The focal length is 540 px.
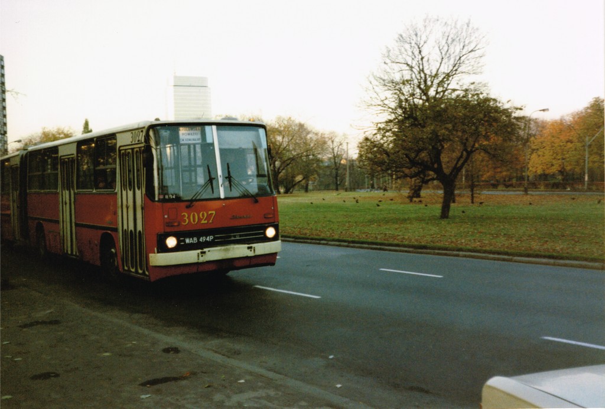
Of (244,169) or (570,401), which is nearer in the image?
(570,401)

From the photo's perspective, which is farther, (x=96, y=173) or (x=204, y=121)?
(x=96, y=173)

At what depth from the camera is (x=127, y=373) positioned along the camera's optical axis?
554cm

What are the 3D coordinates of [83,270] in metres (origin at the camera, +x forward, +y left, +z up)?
(13.97, 5.71, -1.71)

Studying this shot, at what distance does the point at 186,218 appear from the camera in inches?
372

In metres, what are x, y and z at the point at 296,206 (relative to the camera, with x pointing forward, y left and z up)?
(47.47, 0.55, -0.16)

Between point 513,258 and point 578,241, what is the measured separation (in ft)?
13.6

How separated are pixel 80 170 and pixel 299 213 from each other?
24.1m

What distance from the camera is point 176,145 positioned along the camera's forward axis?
9.63m

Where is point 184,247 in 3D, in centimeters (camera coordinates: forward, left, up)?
(941, 207, -76)

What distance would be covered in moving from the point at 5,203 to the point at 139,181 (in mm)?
11905

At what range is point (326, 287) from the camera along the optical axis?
1076 centimetres

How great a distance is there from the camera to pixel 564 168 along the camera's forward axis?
7450 cm

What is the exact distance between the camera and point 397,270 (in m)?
12.8

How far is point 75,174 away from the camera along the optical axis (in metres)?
12.8

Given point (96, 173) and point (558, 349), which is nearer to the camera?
point (558, 349)

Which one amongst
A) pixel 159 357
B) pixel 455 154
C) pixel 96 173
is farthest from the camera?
pixel 455 154

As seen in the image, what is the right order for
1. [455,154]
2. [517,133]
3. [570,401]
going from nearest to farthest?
[570,401] < [517,133] < [455,154]

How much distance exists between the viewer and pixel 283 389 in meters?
5.03

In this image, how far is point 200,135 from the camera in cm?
985

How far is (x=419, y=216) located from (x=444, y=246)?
1447 centimetres

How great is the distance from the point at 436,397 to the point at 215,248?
18.2ft

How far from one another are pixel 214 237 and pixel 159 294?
191cm
